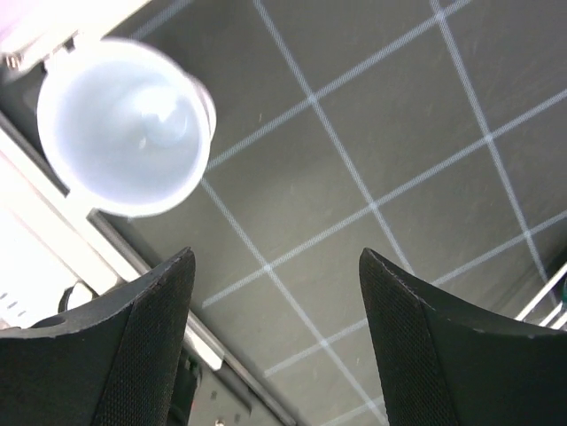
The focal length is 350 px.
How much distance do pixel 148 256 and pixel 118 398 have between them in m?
0.24

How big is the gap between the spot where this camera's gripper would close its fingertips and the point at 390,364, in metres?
0.06

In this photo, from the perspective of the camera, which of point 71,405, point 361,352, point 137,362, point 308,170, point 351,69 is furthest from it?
point 361,352

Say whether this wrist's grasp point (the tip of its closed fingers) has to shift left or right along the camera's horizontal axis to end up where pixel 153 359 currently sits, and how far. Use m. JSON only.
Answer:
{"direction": "left", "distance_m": 0.034}

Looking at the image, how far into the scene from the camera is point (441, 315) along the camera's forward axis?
3.09 inches

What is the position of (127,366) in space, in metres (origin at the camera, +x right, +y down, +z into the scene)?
(-0.038, 0.037, 0.083)

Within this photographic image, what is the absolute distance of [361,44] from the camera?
25.7 cm

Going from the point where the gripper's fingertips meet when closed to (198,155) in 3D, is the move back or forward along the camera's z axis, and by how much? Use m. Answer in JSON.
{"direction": "forward", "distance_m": 0.037}

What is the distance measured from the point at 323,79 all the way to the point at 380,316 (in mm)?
200

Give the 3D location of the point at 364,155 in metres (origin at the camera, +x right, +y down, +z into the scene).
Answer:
(0.066, -0.048, 0.286)

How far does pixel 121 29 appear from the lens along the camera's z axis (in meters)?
0.24

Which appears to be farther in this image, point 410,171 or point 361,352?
point 361,352

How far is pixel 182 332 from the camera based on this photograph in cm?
13.0

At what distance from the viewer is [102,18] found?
0.798 ft

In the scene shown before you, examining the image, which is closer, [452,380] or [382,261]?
[452,380]

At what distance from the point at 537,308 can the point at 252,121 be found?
0.34 metres

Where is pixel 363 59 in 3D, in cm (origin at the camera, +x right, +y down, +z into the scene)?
(6.0, -11.6, 26.0)

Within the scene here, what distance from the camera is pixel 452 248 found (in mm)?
320

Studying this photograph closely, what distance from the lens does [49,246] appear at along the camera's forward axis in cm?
29.7

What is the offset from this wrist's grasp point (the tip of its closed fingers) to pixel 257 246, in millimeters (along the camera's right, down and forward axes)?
(-20, 9, 159)

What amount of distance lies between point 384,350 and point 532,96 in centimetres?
27.0

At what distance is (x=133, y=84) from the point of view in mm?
220

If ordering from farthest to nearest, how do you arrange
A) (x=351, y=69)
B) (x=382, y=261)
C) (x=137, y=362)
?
1. (x=351, y=69)
2. (x=382, y=261)
3. (x=137, y=362)

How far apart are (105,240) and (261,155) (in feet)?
0.50

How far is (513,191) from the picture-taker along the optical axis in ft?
0.99

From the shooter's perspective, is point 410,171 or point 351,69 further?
point 410,171
